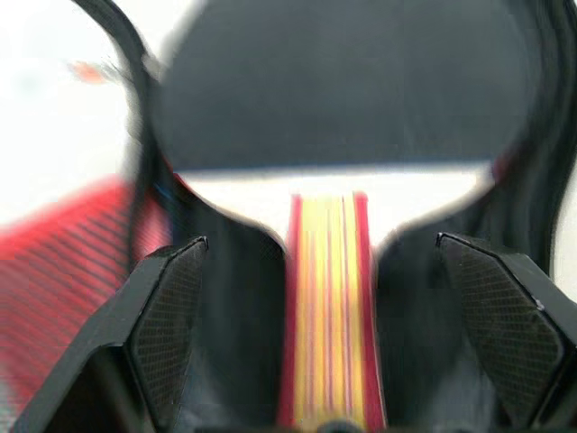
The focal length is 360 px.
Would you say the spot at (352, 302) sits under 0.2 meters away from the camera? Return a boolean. true
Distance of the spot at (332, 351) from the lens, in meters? 0.101 meters from the camera.
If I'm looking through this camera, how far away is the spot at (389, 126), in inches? 5.6 inches.
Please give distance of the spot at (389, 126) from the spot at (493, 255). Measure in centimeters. Around 7.8 centimeters, point to point.
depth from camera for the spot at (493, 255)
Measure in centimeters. 7.9 centimeters.
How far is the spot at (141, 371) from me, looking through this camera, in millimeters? I'd say 63 millimeters.
